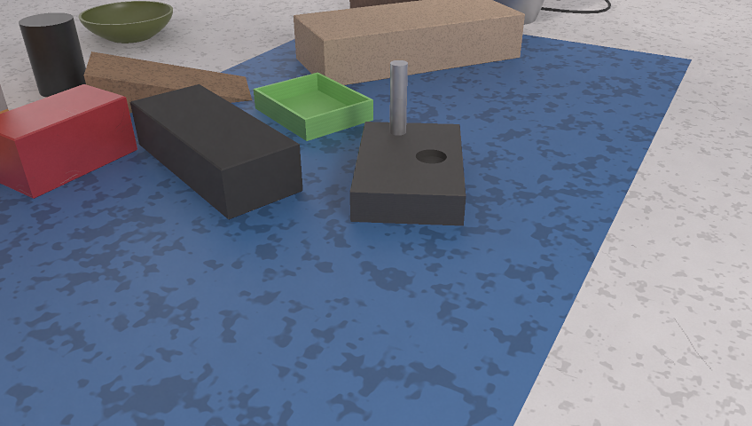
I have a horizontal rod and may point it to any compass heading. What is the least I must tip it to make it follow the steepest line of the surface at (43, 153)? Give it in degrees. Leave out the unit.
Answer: 90
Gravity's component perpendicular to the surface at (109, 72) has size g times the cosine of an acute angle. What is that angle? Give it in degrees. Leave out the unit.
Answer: 15
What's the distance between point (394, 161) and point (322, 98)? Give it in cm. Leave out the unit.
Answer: 15.0
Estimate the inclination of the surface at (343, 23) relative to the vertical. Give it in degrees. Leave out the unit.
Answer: 90
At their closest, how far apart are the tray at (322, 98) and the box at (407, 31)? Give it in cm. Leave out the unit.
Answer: 0.8
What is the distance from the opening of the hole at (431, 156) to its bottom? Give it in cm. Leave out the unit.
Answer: 0.4
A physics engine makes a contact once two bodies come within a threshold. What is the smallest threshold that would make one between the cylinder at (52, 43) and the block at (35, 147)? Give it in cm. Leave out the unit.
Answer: 9.0
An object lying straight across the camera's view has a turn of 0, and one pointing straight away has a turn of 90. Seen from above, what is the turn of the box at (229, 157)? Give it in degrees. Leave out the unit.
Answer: 50
